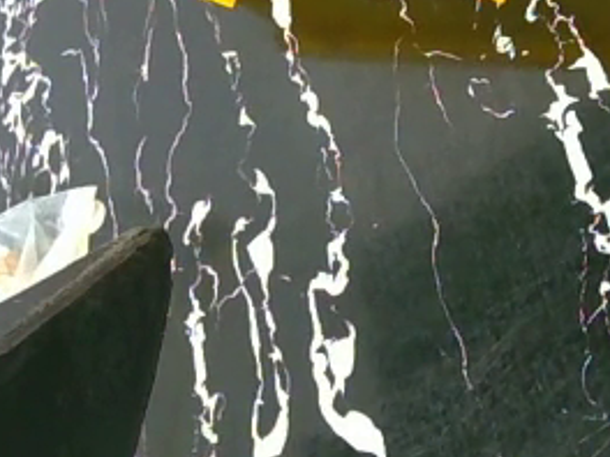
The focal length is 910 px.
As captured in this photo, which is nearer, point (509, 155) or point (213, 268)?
point (509, 155)

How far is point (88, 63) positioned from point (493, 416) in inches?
12.57

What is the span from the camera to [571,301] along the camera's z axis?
0.269m

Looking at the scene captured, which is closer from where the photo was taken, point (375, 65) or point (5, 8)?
point (375, 65)

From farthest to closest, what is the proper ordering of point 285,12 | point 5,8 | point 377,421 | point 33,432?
point 5,8, point 285,12, point 377,421, point 33,432

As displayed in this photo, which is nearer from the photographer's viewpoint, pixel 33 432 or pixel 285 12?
pixel 33 432

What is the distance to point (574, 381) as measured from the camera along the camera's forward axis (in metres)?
0.265

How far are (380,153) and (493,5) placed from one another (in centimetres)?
6.9

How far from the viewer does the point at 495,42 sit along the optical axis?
304 millimetres

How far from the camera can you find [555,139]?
0.281 metres

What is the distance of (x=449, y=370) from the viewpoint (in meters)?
0.299

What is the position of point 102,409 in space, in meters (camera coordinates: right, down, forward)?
(-0.026, 0.023, 0.127)

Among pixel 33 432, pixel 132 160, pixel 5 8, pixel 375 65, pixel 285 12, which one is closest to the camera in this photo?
pixel 33 432

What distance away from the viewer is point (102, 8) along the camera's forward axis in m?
0.504

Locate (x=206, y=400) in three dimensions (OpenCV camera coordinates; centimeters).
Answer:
(-3.9, 6.9, 38.7)

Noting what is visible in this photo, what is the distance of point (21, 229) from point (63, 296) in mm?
327

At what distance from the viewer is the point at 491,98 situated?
302mm

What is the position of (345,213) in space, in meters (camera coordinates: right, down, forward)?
(0.016, -0.006, 0.345)

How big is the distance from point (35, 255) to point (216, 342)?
93mm

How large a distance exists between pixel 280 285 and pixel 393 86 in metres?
0.091

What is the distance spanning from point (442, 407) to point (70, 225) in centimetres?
19.0

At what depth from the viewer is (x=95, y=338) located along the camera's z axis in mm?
124

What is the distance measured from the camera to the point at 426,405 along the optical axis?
0.304 meters
